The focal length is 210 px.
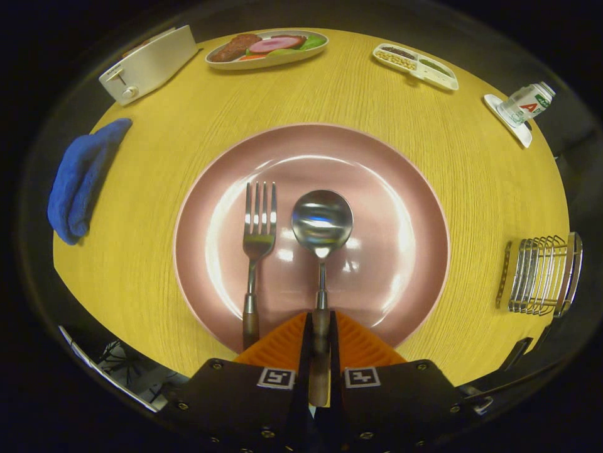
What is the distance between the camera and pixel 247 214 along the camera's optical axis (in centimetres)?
14.9

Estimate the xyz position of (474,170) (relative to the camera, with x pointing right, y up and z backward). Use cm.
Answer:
(20.1, 8.0, -17.1)

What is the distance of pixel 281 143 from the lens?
147 millimetres

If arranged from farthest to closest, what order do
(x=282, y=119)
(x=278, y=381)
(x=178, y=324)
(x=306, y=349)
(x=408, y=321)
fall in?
(x=282, y=119) → (x=178, y=324) → (x=408, y=321) → (x=306, y=349) → (x=278, y=381)

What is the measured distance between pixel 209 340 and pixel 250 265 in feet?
0.301

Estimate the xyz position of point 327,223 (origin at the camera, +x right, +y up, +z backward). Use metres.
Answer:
(0.017, 0.003, -0.131)

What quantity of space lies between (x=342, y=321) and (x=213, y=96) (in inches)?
11.92

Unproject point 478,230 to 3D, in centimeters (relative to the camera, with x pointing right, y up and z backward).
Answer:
(18.3, -0.2, -15.7)

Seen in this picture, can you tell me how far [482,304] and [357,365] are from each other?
0.188 metres

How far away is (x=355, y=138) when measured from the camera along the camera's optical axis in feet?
0.462

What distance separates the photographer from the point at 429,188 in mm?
128

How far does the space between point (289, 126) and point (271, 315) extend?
161mm

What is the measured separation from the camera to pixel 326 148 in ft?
0.495

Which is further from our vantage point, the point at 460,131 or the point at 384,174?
the point at 460,131

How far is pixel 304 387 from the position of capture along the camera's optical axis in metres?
0.057

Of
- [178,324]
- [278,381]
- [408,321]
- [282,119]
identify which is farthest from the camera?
[282,119]

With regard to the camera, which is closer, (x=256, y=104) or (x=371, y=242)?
(x=371, y=242)

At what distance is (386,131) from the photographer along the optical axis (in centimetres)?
17.8

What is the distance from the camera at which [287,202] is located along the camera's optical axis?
151mm

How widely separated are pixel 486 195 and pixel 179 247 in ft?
1.009

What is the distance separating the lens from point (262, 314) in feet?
0.454

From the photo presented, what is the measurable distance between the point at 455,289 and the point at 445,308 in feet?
0.079

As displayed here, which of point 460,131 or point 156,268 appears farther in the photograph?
point 460,131
